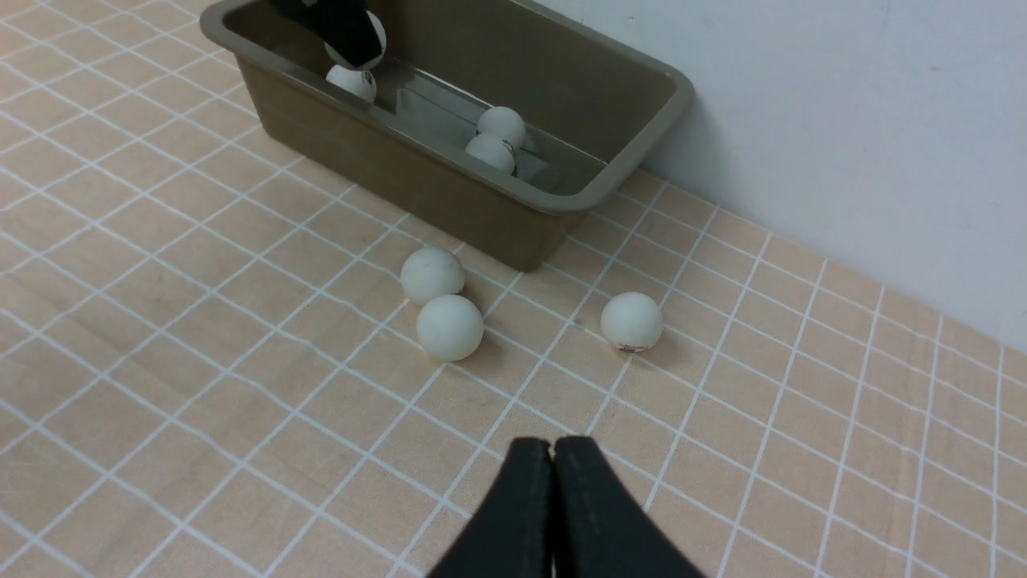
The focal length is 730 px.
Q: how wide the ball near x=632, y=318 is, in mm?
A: 39 mm
